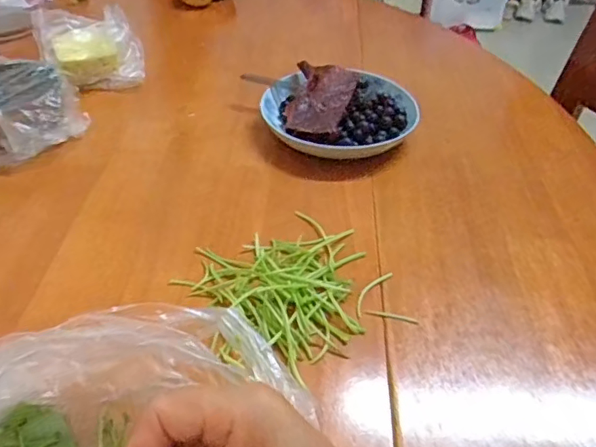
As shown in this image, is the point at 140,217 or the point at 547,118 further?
the point at 547,118

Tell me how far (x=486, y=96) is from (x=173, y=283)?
476 mm

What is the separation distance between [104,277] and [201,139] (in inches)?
8.68

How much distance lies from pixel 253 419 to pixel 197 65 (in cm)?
63.7

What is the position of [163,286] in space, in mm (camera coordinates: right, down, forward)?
(-113, 53, 432)

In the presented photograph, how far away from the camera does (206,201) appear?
51.1 cm

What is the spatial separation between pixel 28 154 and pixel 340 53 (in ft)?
1.483

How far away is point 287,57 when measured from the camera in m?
0.761

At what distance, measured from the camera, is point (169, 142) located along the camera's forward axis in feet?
1.945

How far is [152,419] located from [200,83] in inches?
21.91

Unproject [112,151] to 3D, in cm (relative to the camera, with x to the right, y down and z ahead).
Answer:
(-20.9, -8.1, 57.8)

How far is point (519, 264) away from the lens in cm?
46.2

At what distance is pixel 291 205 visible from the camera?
0.513 metres

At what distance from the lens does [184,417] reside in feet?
0.730

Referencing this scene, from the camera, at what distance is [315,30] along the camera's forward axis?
83.0cm

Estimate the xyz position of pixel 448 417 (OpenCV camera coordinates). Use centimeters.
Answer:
(10.0, 13.0, 35.5)

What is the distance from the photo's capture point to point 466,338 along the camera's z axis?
0.403 metres

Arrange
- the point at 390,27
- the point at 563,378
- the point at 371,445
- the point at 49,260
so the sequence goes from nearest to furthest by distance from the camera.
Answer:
the point at 371,445
the point at 563,378
the point at 49,260
the point at 390,27

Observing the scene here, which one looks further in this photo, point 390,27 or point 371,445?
point 390,27

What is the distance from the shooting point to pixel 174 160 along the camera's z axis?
1.842 feet

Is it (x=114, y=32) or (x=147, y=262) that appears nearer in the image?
(x=147, y=262)

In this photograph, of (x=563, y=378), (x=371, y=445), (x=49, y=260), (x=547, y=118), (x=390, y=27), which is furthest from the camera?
(x=390, y=27)

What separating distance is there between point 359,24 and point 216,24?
24.3 centimetres
